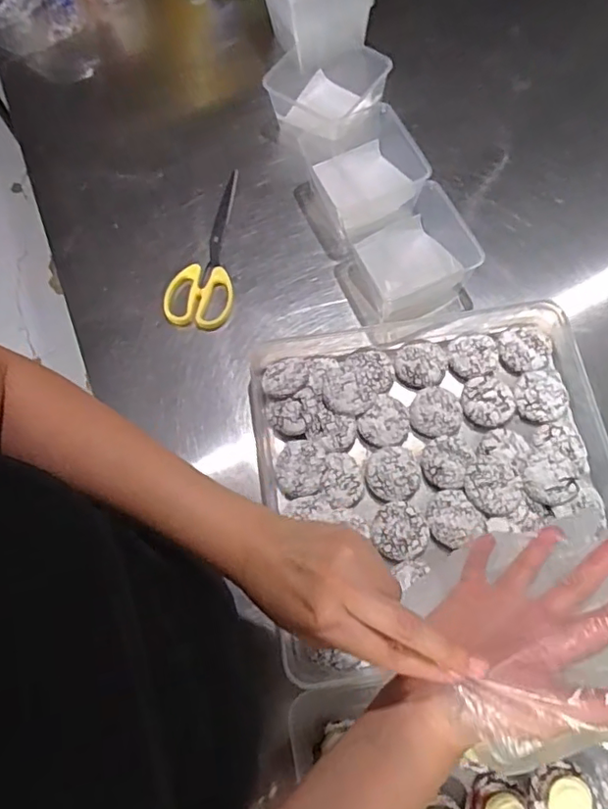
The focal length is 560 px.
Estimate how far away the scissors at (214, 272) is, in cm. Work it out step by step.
Edge pixels: (231, 172), (226, 321)
Real size across the line of sight ≈ 16.3 cm
Size in the image = sqrt((231 - 226)^2 + (321 - 172)^2) = 149 px
Depth = focal length * real size / size in the image = 560 * 16.3 / 149 = 61.3 cm
